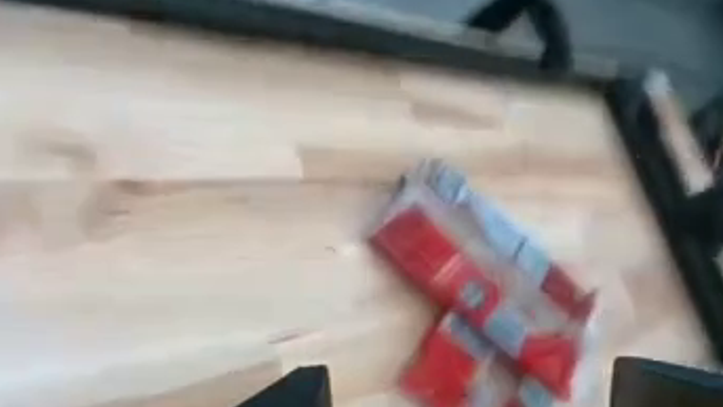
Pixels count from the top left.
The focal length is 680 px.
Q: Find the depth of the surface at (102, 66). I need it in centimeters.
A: 39.8 cm
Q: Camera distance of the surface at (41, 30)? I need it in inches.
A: 15.1 in
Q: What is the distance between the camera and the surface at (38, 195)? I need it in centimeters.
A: 33.5 cm
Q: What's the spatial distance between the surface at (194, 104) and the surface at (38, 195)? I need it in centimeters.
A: 11.8 cm
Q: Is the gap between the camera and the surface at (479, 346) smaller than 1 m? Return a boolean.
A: true
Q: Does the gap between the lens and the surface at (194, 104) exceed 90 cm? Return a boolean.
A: false
